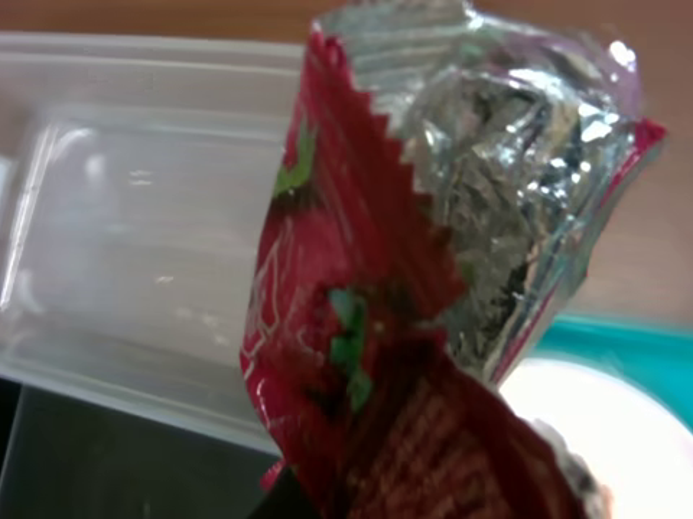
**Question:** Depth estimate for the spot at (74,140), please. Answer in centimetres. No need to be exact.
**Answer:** Maybe 38 centimetres.

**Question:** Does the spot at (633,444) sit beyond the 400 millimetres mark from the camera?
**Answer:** no

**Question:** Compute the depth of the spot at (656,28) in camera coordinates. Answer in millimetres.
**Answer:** It's about 282 millimetres away.

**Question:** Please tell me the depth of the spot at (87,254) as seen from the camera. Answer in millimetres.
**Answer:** About 360 millimetres.

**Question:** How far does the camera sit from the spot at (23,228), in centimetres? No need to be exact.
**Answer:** It's about 37 centimetres away.

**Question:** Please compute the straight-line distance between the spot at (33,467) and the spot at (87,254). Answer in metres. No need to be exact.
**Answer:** It comes to 0.16 metres.

